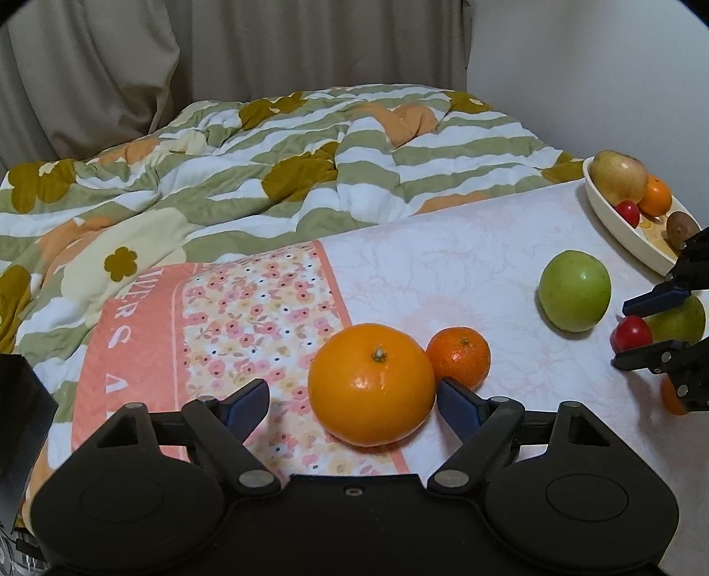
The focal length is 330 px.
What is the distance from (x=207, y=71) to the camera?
34.41 inches

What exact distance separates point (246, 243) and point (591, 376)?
495 mm

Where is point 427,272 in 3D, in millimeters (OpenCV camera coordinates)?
(50, -26, 226)

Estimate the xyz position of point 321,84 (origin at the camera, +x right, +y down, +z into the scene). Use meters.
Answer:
(-0.131, -0.887, 1.085)

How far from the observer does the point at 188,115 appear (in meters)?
0.862

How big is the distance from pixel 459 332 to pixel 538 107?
1119 mm

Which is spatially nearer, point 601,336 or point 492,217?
point 601,336

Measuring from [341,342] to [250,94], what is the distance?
51.45 inches

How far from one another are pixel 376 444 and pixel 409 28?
1.488m

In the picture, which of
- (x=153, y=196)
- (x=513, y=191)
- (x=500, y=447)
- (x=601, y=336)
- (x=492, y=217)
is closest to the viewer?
(x=500, y=447)

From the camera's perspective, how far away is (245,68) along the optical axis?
95.6cm

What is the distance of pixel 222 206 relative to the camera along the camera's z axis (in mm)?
561

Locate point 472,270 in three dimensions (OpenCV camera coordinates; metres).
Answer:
(0.084, -0.028, 0.226)

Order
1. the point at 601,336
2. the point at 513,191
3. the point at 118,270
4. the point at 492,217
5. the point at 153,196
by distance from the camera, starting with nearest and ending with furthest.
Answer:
the point at 601,336
the point at 492,217
the point at 118,270
the point at 513,191
the point at 153,196

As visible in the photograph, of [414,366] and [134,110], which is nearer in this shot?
[414,366]

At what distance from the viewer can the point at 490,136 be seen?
734 millimetres

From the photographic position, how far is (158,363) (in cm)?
18.3

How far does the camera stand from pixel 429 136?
750mm

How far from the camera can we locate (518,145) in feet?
2.330

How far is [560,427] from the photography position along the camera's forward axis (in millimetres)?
76

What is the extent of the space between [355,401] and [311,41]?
1315mm

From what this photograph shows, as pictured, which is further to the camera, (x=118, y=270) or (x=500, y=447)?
(x=118, y=270)

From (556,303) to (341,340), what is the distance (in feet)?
0.455
